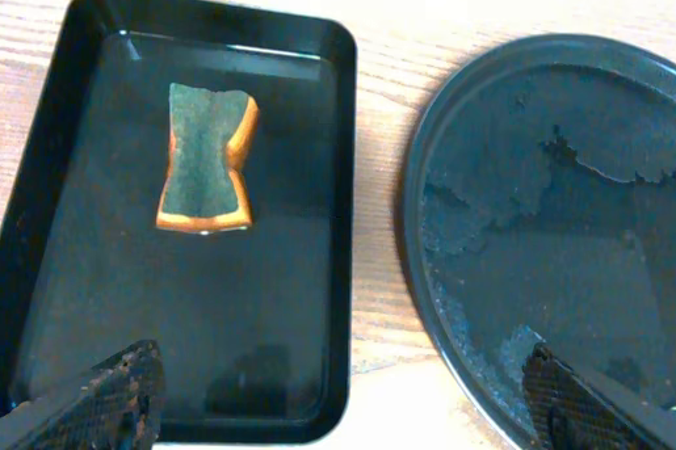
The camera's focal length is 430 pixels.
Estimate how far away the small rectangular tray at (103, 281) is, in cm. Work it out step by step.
True size ~ 19.0 cm
Edges: (8, 207), (351, 224)
Size in the image = sqrt((351 - 8)**2 + (224 - 207)**2) = 343 px
Distance from the camera = focal length * true size / size in the image = 430 * 19.0 / 343 = 23.8 cm
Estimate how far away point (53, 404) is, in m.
0.065
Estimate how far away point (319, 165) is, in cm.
30.7
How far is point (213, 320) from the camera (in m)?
0.261
